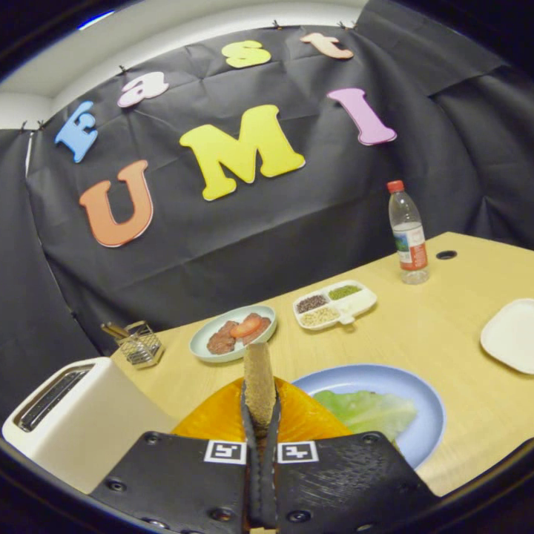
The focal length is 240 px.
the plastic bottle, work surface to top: 23.4 centimetres
